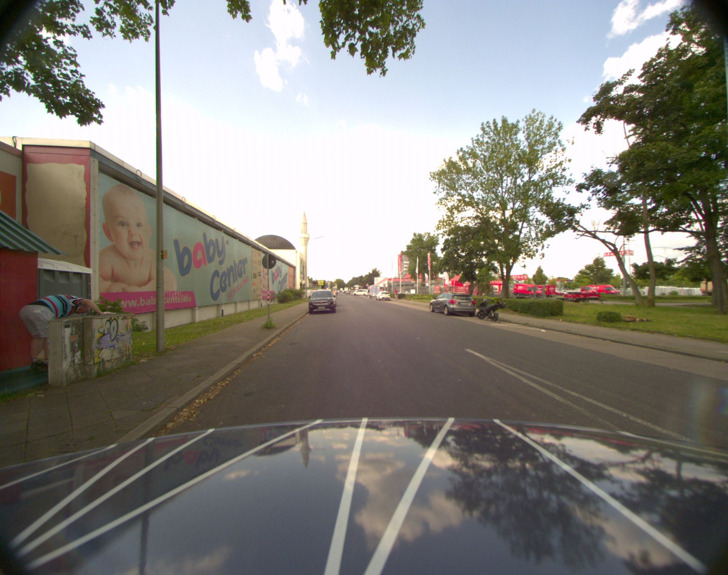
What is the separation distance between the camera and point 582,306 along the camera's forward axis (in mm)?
21903

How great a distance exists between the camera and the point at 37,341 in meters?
4.14

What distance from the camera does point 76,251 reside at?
953cm

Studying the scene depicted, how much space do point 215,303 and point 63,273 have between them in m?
15.6

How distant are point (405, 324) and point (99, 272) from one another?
13.0 meters

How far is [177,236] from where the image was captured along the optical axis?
50.4 ft

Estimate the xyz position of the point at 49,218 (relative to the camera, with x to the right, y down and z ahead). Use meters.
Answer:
(-11.66, -2.67, 9.44)

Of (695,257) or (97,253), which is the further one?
(695,257)

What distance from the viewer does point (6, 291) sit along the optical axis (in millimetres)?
4248

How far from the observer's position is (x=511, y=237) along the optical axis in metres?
29.1

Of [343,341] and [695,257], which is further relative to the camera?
[695,257]

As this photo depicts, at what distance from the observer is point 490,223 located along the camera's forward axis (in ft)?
93.3

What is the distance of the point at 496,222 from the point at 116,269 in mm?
31104

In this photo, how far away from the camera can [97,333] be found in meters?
4.29

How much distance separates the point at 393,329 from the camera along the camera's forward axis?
1073cm

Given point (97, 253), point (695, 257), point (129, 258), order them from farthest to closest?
point (695, 257)
point (129, 258)
point (97, 253)

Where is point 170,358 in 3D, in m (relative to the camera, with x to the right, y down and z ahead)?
(-4.62, 1.60, 6.07)

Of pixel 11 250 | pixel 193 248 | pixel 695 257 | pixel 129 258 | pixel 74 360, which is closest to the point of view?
pixel 74 360

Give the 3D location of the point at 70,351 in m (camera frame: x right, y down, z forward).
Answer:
(-4.61, 0.95, 3.99)

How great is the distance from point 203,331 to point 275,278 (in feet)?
97.2

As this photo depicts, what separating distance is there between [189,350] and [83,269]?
6.82 meters

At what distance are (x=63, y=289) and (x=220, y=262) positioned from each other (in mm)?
16641

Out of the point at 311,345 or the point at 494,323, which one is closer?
the point at 311,345
